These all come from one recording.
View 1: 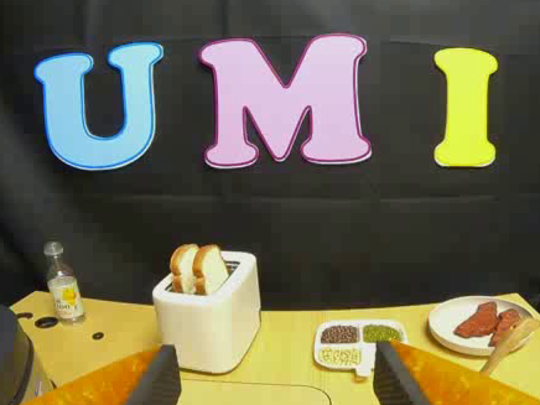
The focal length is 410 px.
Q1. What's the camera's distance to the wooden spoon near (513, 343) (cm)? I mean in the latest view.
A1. about 33.9 cm

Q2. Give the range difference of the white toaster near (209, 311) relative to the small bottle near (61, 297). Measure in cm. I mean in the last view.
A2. about -14.5 cm

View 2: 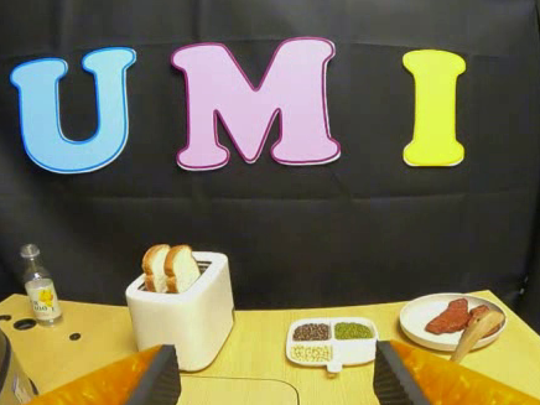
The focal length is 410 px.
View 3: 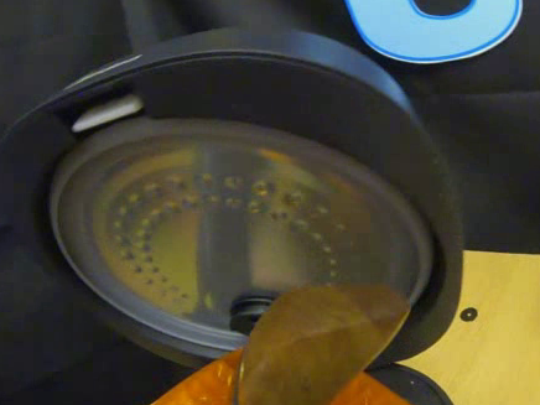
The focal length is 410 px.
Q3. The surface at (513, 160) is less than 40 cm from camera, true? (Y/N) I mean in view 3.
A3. N

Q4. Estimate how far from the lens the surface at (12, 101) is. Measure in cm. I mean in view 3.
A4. about 78.9 cm

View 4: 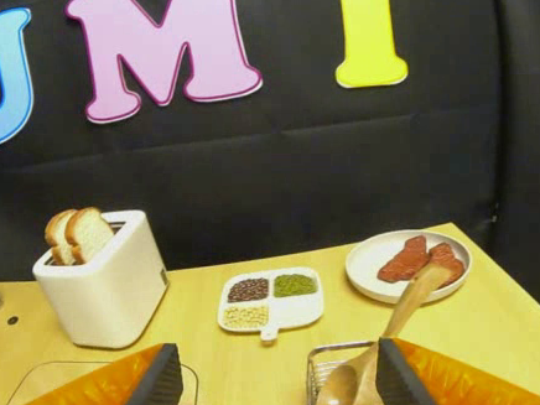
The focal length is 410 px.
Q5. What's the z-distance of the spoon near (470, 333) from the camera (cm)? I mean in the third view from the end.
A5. about 37.1 cm

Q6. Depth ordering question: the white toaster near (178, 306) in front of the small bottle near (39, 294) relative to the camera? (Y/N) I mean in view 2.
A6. Y

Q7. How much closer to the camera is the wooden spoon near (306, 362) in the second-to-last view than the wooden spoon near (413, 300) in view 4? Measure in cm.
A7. 21.6 cm

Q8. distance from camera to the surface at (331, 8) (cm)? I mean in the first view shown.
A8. about 77.3 cm

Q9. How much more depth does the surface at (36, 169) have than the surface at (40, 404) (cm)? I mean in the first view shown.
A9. about 75.4 cm

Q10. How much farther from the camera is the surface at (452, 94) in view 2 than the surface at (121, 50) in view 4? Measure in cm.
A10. 18.0 cm

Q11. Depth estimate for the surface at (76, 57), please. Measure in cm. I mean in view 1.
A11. about 78.3 cm

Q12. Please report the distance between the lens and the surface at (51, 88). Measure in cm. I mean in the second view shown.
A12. about 78.5 cm

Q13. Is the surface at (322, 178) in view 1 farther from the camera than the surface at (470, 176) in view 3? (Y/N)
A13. Y

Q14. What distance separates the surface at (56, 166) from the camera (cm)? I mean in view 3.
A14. about 15.3 cm

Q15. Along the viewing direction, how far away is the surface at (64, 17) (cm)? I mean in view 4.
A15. about 63.2 cm

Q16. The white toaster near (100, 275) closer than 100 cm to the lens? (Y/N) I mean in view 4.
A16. Y

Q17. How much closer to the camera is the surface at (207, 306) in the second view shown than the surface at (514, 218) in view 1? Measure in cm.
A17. 26.7 cm

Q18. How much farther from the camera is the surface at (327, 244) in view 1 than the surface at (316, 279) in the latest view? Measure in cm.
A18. 25.1 cm

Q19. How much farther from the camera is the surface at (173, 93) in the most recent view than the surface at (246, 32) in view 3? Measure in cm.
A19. 61.0 cm

